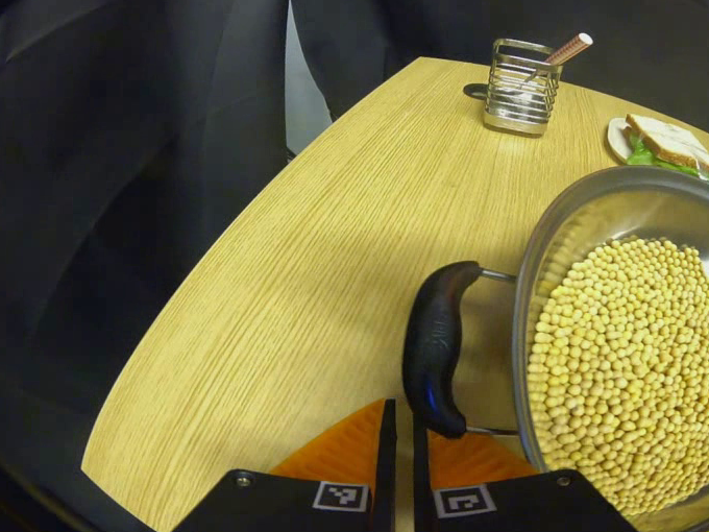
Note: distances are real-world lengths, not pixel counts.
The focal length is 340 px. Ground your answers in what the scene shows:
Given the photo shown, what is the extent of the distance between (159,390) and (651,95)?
31.14 inches

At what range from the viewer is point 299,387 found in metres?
0.16

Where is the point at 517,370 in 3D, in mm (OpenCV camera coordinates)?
(55, 43, 102)

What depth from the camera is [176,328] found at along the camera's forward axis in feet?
0.64

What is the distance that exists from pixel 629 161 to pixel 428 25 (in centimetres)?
47.3

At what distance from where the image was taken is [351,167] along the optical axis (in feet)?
0.90

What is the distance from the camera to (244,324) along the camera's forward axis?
19.0 cm

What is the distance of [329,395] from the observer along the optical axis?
0.16 m

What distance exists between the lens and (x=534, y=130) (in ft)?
0.91

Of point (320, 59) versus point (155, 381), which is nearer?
point (155, 381)

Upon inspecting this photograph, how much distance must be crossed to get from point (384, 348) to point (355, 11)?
0.67 meters

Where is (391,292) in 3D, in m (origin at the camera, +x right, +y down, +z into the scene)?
(0.021, 0.018, 0.193)

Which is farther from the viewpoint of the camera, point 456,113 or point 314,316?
point 456,113

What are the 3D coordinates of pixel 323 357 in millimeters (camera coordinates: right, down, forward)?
(-17, 55, 172)

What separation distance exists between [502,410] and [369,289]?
107 millimetres

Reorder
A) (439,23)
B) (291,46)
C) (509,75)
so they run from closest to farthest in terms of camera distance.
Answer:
(509,75), (439,23), (291,46)

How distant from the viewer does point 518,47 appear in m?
0.28

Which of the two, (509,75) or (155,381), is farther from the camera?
(509,75)

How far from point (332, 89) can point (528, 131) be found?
0.55 meters

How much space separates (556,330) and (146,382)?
246mm

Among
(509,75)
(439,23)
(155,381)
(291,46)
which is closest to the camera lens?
(155,381)

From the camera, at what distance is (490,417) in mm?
140

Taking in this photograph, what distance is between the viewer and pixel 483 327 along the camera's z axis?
0.17 meters
